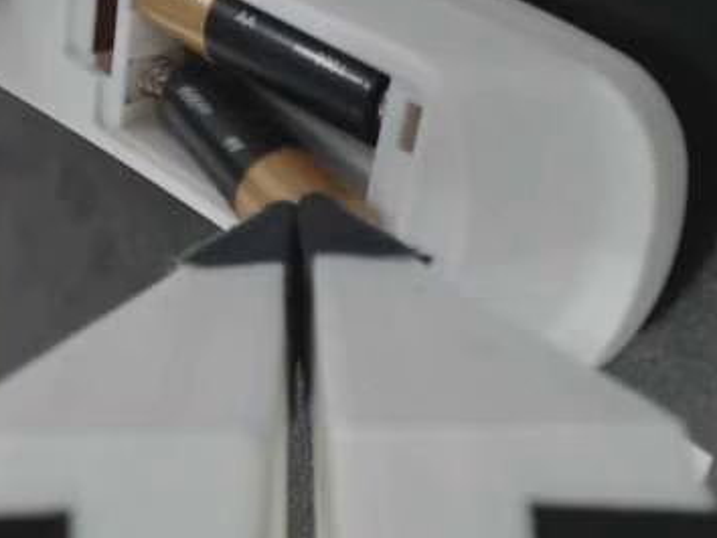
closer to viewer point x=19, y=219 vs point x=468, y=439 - Point x=468, y=439.
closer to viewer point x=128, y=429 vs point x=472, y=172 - Point x=128, y=429.
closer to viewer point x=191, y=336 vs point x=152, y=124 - Point x=191, y=336.
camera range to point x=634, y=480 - 6.6cm.
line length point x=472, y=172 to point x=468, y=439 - 9.3cm.
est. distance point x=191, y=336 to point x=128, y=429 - 1.7cm.
